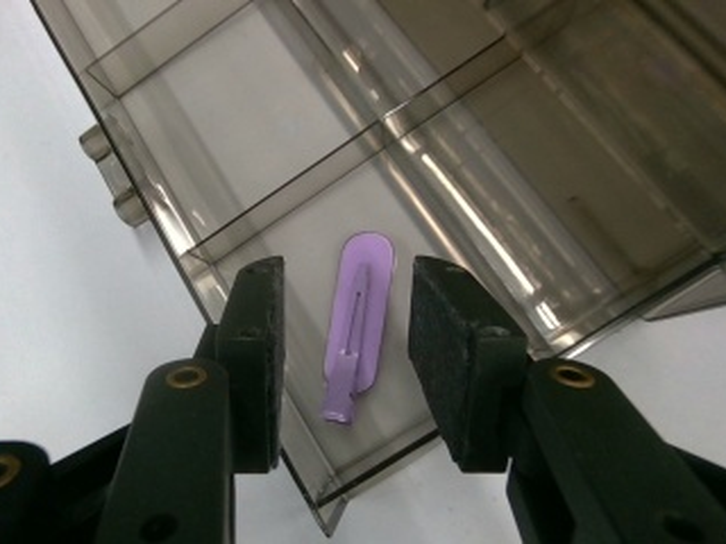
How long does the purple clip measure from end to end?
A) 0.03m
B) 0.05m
B) 0.05m

